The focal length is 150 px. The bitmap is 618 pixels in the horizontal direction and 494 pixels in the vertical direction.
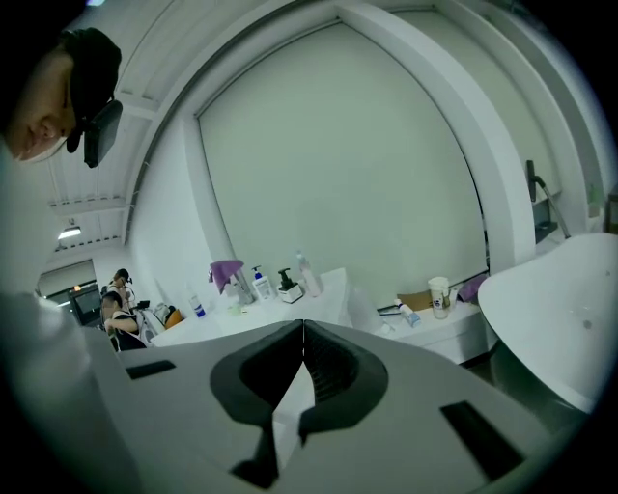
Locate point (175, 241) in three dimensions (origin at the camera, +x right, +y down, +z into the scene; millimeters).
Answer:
(-1163, -61, 1033)

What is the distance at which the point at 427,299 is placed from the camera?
0.587 meters

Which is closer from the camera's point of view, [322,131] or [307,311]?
[307,311]

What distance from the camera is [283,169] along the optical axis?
0.762 metres

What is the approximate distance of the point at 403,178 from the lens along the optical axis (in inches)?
22.71

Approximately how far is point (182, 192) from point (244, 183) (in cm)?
54.3

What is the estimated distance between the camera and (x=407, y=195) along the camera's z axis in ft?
1.927

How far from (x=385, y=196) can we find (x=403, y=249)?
10.76 inches

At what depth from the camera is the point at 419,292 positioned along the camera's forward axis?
61.3 cm

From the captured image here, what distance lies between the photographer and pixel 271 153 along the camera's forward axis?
76.7 cm

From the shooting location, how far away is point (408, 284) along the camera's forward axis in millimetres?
664

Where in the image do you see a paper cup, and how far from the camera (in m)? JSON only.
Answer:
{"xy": [439, 294], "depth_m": 0.469}

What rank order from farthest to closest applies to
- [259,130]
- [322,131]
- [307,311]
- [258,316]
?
1. [259,130]
2. [322,131]
3. [258,316]
4. [307,311]

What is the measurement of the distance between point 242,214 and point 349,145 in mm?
760

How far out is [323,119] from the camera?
2.076 feet

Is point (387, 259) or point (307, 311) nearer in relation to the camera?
point (307, 311)

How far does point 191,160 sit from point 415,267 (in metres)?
1.662

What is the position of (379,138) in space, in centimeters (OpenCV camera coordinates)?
(35.4, -53.9, 56.9)
